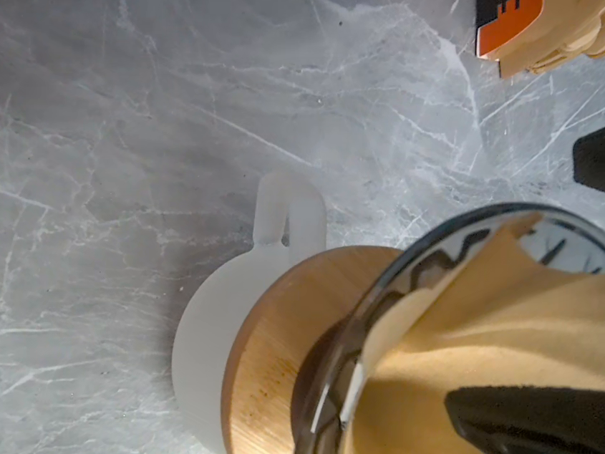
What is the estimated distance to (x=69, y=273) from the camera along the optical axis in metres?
0.212

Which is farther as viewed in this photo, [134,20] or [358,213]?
[358,213]

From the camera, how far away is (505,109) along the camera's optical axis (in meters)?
0.311

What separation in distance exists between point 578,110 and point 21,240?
1.119ft

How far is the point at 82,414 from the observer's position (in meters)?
0.211

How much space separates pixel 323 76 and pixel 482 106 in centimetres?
10.7

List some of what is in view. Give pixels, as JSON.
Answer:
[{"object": "flat wooden ring", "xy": [268, 381]}, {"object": "translucent white jug", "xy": [202, 336]}, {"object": "tan-brown paper coffee filter", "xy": [455, 336]}]

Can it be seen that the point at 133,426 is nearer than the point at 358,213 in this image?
Yes

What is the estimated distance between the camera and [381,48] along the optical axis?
0.911 feet

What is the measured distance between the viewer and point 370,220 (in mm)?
272

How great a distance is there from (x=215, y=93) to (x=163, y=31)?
3.2 cm

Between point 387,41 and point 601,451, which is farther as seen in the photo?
point 387,41

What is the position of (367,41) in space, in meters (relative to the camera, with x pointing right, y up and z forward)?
(0.035, 0.091, 0.274)

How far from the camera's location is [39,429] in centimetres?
20.4

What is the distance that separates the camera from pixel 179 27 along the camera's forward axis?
0.236 meters

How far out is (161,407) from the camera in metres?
0.224

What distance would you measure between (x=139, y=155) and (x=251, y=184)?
0.177ft

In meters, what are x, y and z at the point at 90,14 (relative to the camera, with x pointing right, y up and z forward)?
(-0.091, 0.083, 0.221)
